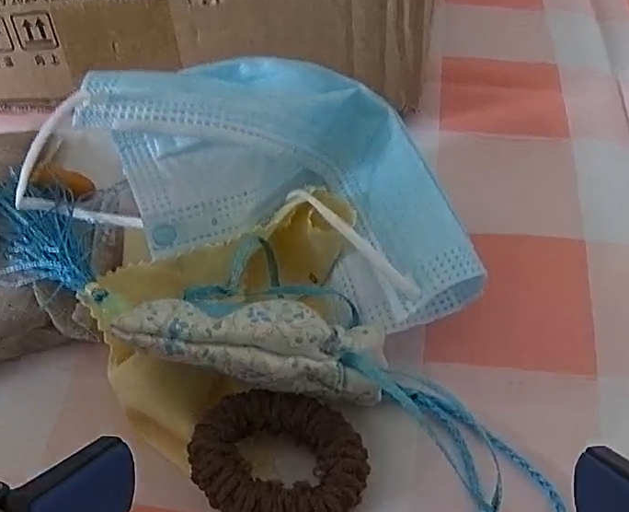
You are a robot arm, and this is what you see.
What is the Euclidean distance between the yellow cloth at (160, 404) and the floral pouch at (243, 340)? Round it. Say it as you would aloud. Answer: four centimetres
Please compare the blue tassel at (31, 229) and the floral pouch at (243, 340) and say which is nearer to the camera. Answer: the floral pouch
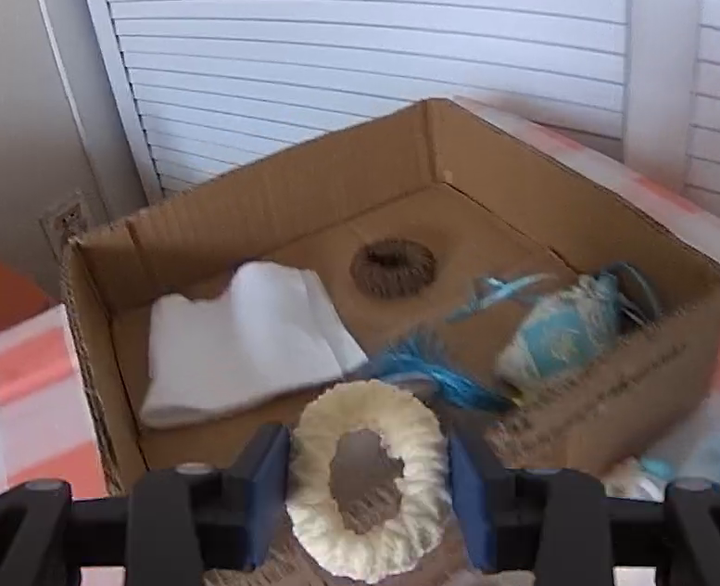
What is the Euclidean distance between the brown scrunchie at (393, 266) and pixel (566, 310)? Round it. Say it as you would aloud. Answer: eleven centimetres
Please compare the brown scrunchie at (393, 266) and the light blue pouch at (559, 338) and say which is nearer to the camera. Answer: the light blue pouch
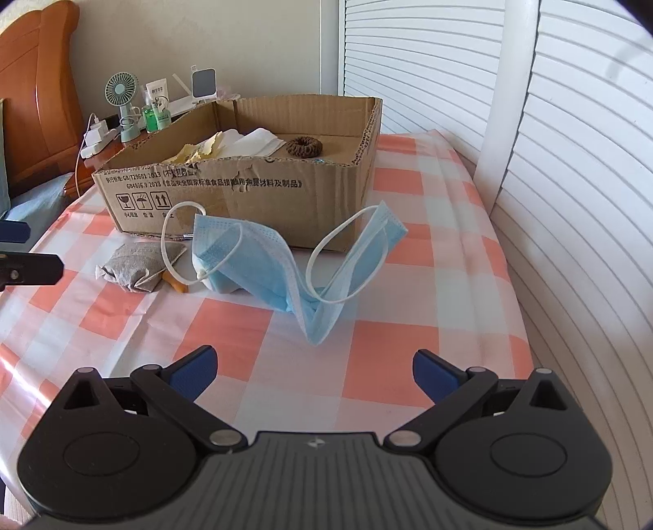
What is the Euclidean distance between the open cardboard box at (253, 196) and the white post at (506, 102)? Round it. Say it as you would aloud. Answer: thirty centimetres
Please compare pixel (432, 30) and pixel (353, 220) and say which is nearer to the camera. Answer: pixel (353, 220)
